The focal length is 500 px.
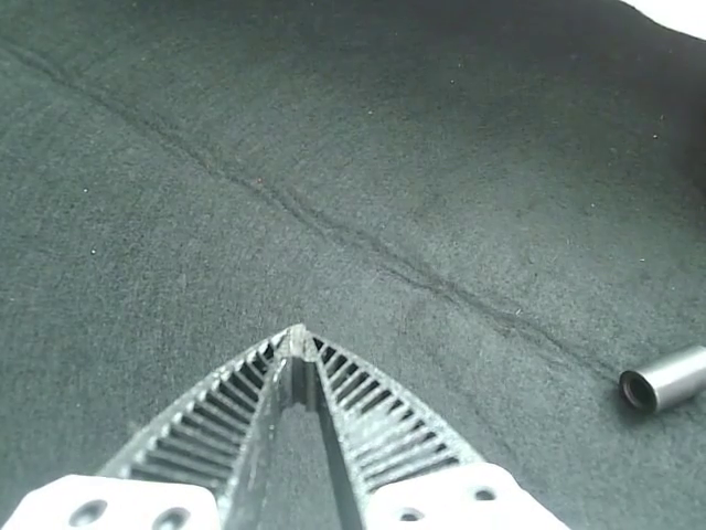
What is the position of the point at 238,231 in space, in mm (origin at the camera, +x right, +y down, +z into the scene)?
(-63, -21, 279)

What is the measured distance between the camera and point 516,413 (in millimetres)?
201

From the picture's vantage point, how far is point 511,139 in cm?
33.3

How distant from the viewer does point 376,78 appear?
387 mm

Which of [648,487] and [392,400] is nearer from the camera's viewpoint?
[392,400]

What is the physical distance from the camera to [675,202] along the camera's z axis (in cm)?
29.2

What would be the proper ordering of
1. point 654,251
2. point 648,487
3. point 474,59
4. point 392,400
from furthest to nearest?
point 474,59 > point 654,251 > point 648,487 > point 392,400

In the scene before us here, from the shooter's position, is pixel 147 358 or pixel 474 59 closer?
pixel 147 358

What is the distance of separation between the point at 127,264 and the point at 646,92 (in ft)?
1.240

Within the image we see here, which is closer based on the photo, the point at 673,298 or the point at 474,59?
the point at 673,298

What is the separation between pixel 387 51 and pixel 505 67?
96mm

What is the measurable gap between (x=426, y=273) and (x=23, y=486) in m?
0.192

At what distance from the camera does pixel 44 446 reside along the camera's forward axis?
20.0 centimetres

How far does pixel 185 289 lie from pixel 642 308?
22.5cm

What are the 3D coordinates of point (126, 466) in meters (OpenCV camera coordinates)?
(-0.037, 0.032, 0.082)

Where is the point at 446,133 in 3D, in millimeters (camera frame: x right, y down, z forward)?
(65, -93, 339)

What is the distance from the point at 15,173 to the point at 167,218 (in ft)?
0.345

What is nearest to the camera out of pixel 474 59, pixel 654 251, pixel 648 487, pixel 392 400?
pixel 392 400

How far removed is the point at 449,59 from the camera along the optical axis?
40.4cm

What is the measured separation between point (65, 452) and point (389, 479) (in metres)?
0.170

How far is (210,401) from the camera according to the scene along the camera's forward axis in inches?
3.93

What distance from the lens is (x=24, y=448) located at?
199mm

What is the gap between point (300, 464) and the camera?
0.195 metres
